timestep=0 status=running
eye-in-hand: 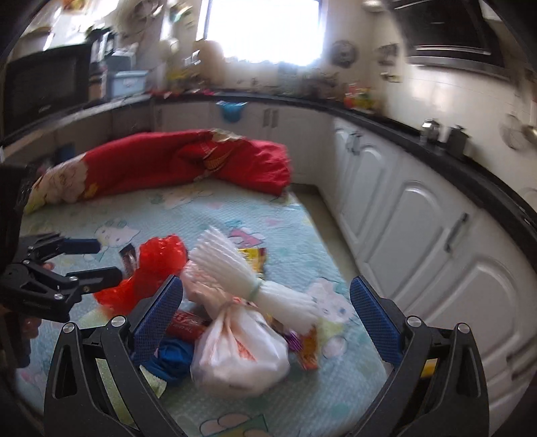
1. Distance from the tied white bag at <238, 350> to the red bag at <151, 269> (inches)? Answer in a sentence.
The real-world distance between the red bag at <151, 269> and the tied white bag at <238, 350> is approximately 5.2 inches.
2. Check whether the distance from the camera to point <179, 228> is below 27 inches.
Yes
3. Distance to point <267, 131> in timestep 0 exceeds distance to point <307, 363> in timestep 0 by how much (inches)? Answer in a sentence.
The distance from the camera to point <267, 131> in timestep 0 exceeds that to point <307, 363> in timestep 0 by 46.4 inches.
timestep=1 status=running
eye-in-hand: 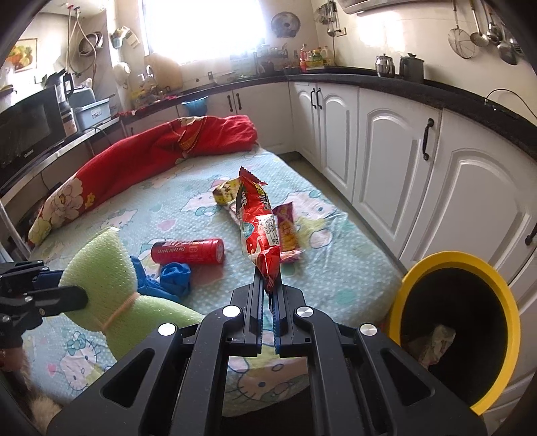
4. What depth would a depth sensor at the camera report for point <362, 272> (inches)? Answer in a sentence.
The estimated depth of point <362, 272> from the camera is 7.8 inches.
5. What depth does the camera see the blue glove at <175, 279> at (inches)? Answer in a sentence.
The camera sees the blue glove at <175, 279> at a depth of 7.6 inches.
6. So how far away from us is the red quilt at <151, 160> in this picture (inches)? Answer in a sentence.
The red quilt at <151, 160> appears at a camera distance of 18.5 inches.
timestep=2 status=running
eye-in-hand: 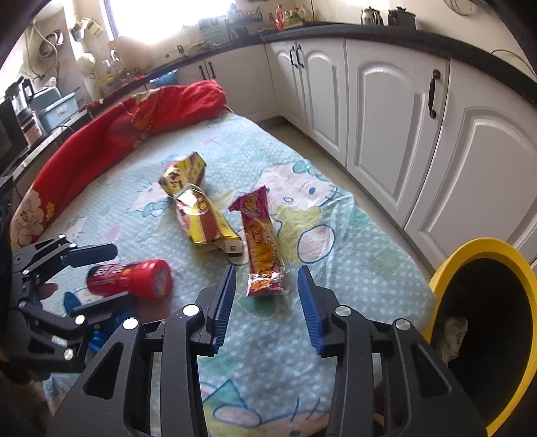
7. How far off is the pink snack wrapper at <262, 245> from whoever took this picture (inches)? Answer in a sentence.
Relative to the camera, the pink snack wrapper at <262, 245> sits at a depth of 5.7 inches.
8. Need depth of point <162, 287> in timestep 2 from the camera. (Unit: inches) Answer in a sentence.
The camera sees point <162, 287> in timestep 2 at a depth of 5.4 inches.
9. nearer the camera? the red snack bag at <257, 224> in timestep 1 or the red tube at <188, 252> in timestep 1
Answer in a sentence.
Comparing the red snack bag at <257, 224> in timestep 1 and the red tube at <188, 252> in timestep 1, the smaller distance from the camera belongs to the red snack bag.
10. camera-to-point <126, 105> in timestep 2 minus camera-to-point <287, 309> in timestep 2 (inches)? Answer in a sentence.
The depth of point <126, 105> in timestep 2 exceeds that of point <287, 309> in timestep 2 by 8.5 inches.
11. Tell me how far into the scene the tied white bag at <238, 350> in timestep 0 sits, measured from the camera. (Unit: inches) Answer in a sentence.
The tied white bag at <238, 350> in timestep 0 has a depth from the camera of 4.6 inches.
